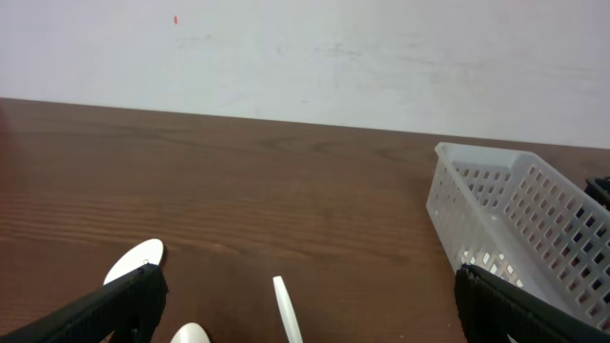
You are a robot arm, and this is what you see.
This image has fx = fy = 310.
### Along the optical axis, what's the offset from point 222,308 to point 124,110? Roughly is fine.
0.32m behind.

### From the viewpoint of this shot, is point 98,254 under 0.1m away? Return a boolean.
false

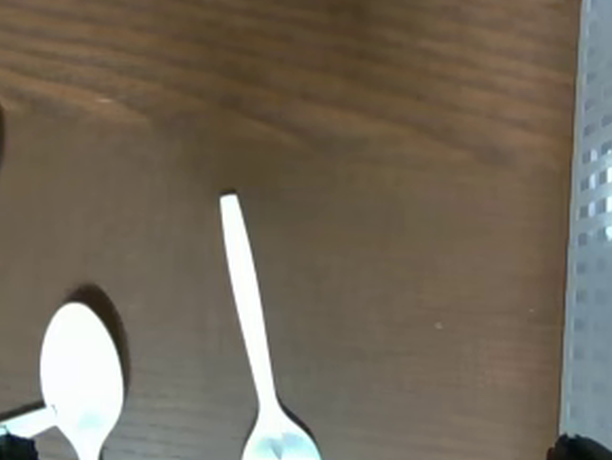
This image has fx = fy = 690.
### From the viewpoint of this shot, is point 94,130 under 0.61m away? Return a boolean.
true

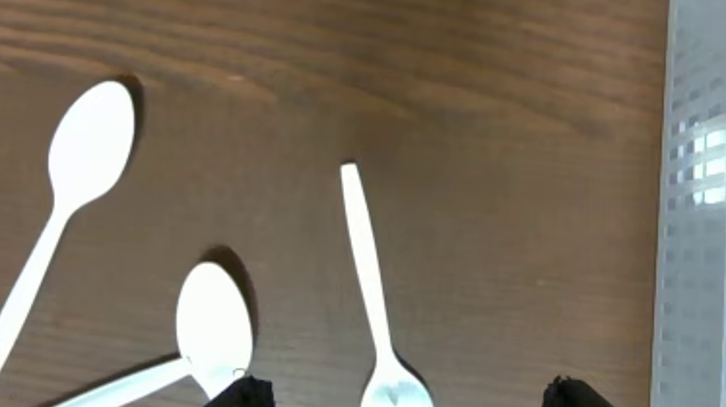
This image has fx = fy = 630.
### From the viewpoint of this shot, is point 70,86 under 0.1m away? Return a boolean.
false

